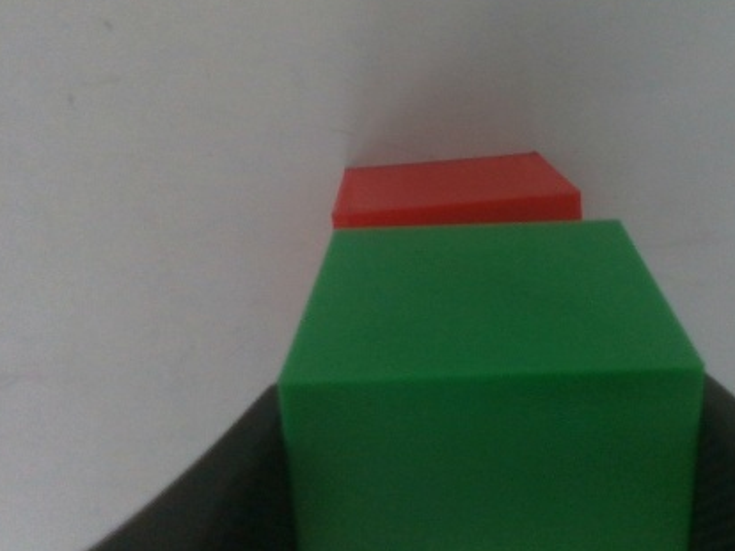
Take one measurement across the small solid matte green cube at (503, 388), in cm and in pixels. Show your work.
True span ≈ 5.1 cm
Opposite edges: (279, 388), (702, 388)
Apparent span = 702 - 279 = 423 px
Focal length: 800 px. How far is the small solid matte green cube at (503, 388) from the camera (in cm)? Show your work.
Distance = focal length * true span / apparent span = 800 * 5.1 / 423 = 9.6 cm
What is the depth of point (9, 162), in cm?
18.1
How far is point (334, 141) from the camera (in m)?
0.186
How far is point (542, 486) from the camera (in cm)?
9.7
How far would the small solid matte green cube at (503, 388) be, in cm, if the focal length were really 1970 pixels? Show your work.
Distance = focal length * true span / apparent span = 1970 * 5.1 / 423 = 23.8 cm
